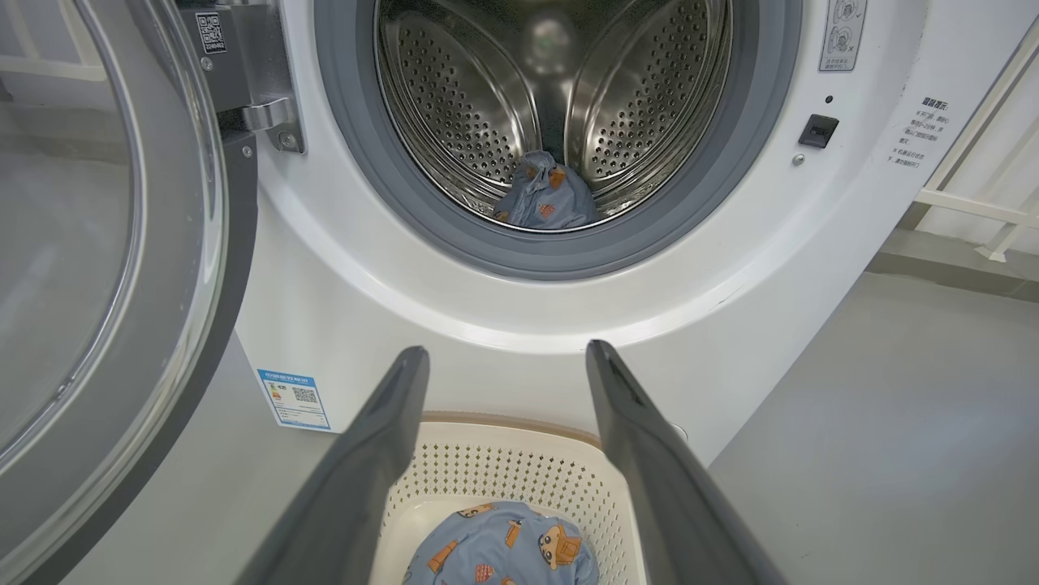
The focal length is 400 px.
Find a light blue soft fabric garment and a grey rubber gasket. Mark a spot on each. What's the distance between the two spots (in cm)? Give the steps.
Light blue soft fabric garment: at (499, 545), depth ≈ 43.1 cm
Grey rubber gasket: at (597, 250), depth ≈ 38.9 cm
Difference across the image ≈ 33.1 cm
Depth difference = 43.1 - 38.9 = 4.2 cm
Distance = sqrt(difference across the image^2 + depth difference^2) = sqrt(33.1^2 + 4.2^2) = 33.4 cm
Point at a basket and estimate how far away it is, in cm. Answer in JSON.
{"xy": [481, 464], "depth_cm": 48.0}
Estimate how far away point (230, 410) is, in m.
0.56
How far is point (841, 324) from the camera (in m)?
0.97
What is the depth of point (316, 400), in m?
0.50
